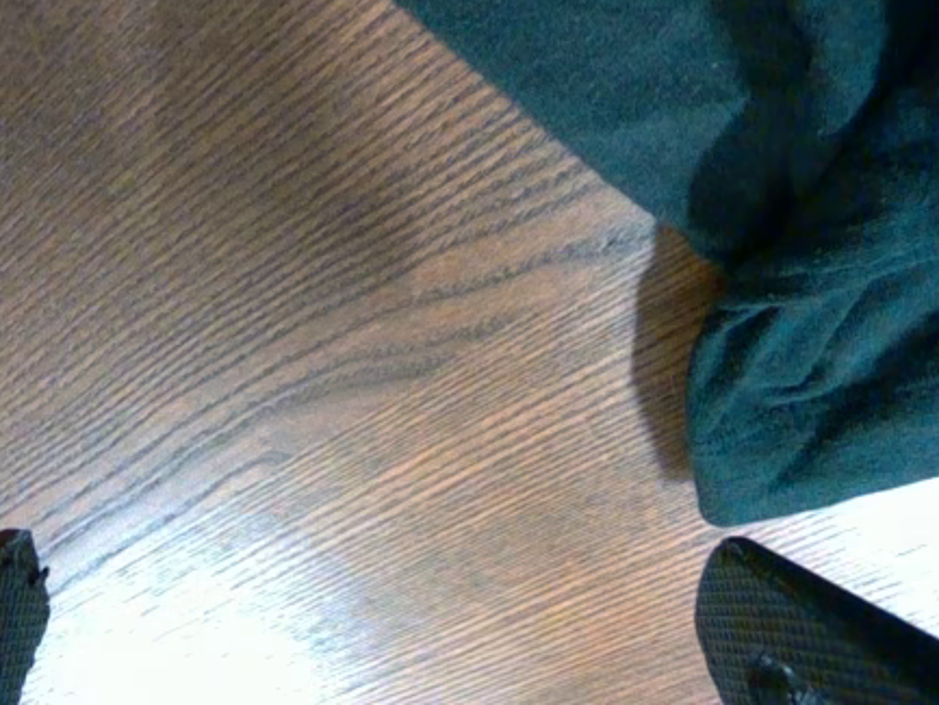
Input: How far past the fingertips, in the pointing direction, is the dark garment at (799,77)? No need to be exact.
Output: 49 millimeters forward.
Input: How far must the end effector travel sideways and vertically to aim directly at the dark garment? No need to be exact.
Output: 70 millimeters to the right and 59 millimeters up in the tool frame.
